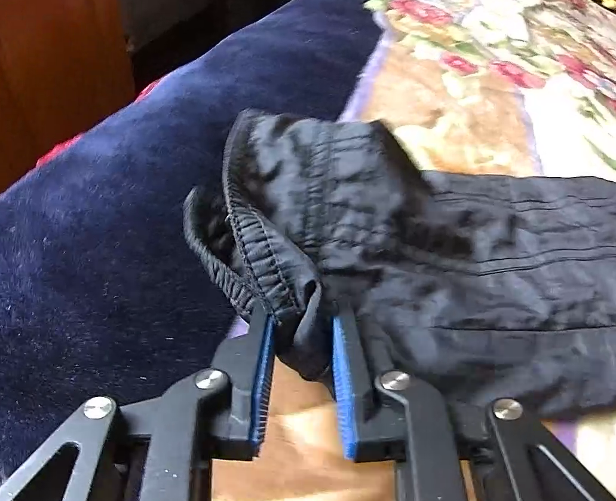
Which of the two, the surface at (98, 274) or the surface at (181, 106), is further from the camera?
the surface at (181, 106)
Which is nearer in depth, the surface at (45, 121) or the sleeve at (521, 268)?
the sleeve at (521, 268)
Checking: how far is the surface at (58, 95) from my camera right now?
approximately 61.8 centimeters
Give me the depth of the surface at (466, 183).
approximately 20.1 centimeters
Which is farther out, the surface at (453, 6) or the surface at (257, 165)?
the surface at (453, 6)
